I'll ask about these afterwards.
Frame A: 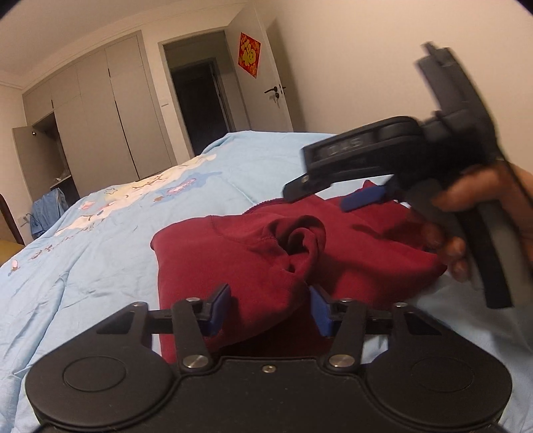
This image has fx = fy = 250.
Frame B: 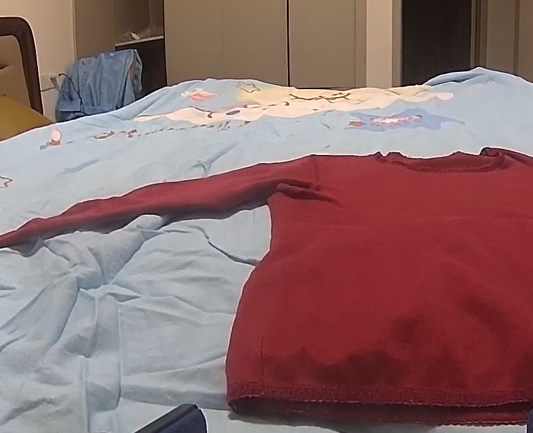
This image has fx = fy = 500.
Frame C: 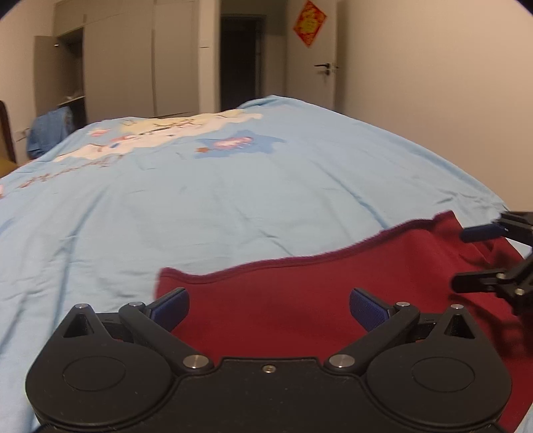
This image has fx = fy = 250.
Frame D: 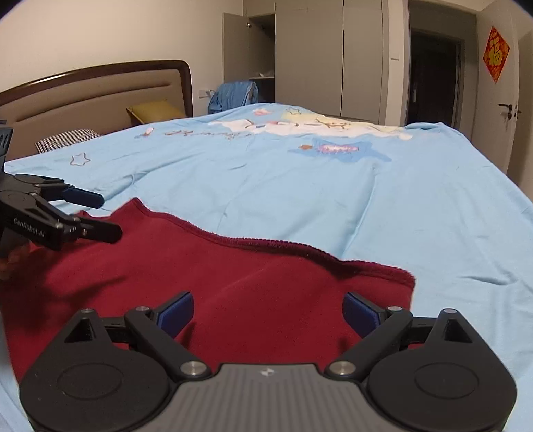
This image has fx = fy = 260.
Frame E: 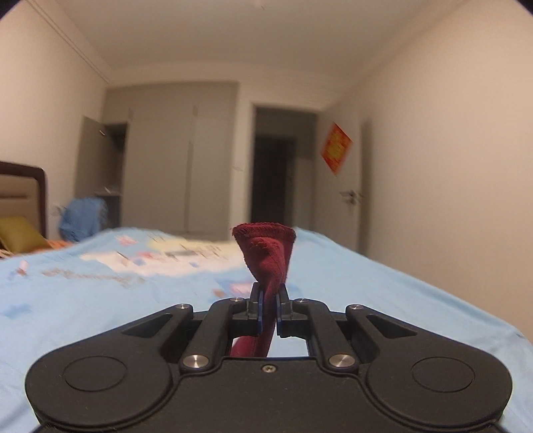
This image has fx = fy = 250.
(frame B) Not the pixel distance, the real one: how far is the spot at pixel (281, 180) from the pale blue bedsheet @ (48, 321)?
approx. 0.35 meters
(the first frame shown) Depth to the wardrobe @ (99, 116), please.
approx. 2.17 meters
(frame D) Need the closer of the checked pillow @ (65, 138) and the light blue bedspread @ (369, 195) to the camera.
the light blue bedspread
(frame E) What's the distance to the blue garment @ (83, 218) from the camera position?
approx. 2.02 meters
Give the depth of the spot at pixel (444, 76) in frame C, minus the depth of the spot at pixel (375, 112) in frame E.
-1.14 meters
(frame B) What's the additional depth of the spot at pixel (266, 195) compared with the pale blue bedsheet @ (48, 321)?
approx. 0.25 meters
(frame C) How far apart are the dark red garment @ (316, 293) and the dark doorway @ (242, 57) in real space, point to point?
approx. 4.34 meters
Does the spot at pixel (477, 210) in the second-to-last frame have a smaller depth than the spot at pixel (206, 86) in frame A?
yes
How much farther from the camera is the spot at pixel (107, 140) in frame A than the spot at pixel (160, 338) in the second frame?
1.94 meters
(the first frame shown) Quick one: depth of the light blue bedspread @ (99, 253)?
approx. 0.48 meters
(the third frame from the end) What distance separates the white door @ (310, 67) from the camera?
approx. 2.01 meters
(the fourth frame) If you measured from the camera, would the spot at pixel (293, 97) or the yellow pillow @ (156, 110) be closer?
the yellow pillow @ (156, 110)
